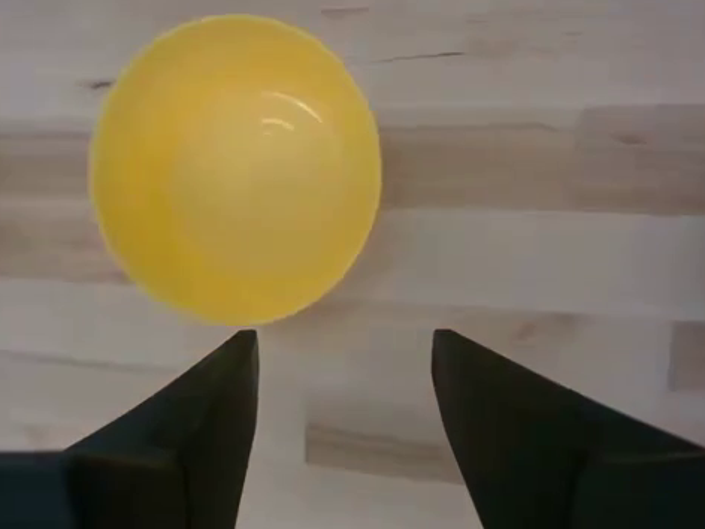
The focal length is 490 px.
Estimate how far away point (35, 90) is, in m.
0.263
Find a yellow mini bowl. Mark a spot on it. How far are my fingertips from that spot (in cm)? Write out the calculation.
Where the fingertips would meet: at (345, 345), depth ≈ 10.9 cm
Yellow mini bowl: at (235, 168), depth ≈ 22.3 cm
Ahead = object depth - fingertip depth = 22.3 - 10.9 = 11.4 cm
Right of the fingertips ≈ -4.0 cm
Down from the fingertips ≈ -6.2 cm
Straight-line distance = √(ahead² + right² + down²) = √(11.4² + (-4.0)² + (-6.2)²) = 13.6 cm
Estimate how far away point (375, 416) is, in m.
0.241
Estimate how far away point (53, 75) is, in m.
0.259
